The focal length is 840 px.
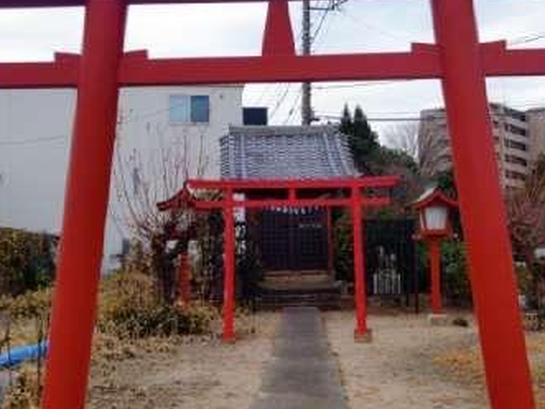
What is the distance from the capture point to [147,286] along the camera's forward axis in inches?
570

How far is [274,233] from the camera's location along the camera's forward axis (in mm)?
21400

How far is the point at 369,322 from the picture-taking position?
52.0ft

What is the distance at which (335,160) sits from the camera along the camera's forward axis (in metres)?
18.5

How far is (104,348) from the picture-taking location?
432 inches

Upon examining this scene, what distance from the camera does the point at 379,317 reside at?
55.6 ft

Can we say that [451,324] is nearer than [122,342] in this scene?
No

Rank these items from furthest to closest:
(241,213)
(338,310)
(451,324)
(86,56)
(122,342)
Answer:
(241,213) > (338,310) > (451,324) > (122,342) > (86,56)

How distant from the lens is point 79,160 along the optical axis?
4.02m

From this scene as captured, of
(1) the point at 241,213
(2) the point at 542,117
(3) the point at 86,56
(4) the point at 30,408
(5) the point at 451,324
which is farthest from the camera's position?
(2) the point at 542,117

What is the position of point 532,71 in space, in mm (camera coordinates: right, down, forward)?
(1263, -641, 4131)

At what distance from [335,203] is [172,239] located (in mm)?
3011

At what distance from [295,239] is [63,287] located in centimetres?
1755

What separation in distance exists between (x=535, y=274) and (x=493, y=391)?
1111 centimetres

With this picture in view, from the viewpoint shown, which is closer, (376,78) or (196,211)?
(376,78)

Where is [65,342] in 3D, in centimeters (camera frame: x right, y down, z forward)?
(-97, 64, 389)

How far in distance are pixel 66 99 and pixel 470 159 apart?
85.6 ft

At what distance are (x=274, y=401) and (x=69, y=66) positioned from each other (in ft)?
14.2

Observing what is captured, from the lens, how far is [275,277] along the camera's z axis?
20.6m

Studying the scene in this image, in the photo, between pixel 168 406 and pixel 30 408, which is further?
pixel 168 406

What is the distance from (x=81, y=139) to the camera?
403cm

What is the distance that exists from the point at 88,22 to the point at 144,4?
0.31 metres

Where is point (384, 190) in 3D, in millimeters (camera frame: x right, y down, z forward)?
(4279, -522, 32262)
